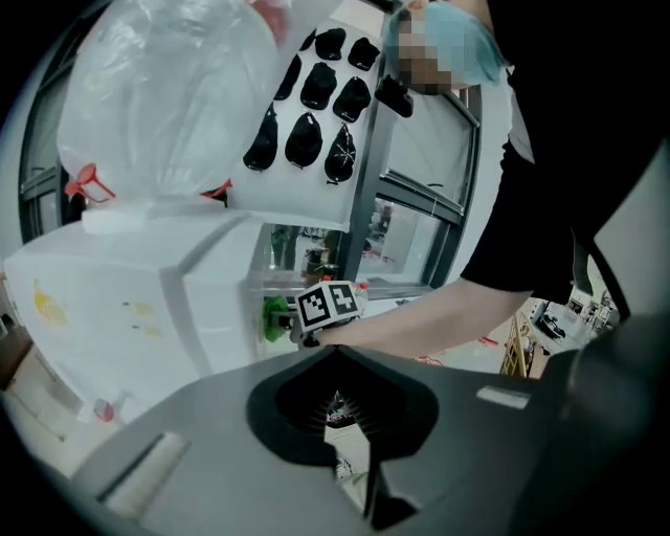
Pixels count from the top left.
How far does the cloth at pixel column 275, row 333 lie from the point of view of this shot in cm? No need to be exact.
33
If you measured straight from point column 299, row 199 to the cloth at pixel column 275, row 333 with a ruler, what would you get in cm? No need to be exact.
56
Point column 403, row 147 or point column 374, row 300: which one is nearer the camera?
point column 403, row 147
Given 40cm, is point column 299, row 199 nearer the camera than that? (Y/N)
N
Is point column 305, row 270 farther from the camera than point column 210, row 216? (Y/N)
Y
Say the depth of point column 277, row 366. Give it in cm. No need to be exact.
7
